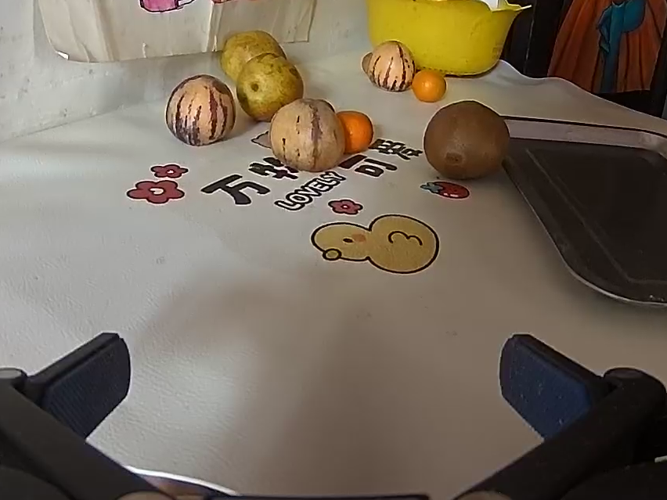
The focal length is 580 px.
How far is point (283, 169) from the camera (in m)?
0.365
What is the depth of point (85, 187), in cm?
30.4
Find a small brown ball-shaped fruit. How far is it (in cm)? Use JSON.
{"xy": [467, 138], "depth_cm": 36.2}
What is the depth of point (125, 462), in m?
0.149
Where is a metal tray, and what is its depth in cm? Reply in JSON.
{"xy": [642, 218], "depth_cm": 34.7}
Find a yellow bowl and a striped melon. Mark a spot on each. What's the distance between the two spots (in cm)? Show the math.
Yellow bowl: at (450, 35), depth ≈ 62.3 cm
Striped melon: at (202, 106), depth ≈ 36.9 cm
Difference across the image ≈ 25.6 cm
Depth difference = 62.3 - 36.9 = 25.4 cm
Total distance = √(difference across the image² + depth difference²) = √(25.6² + 25.4²) = 36.1 cm
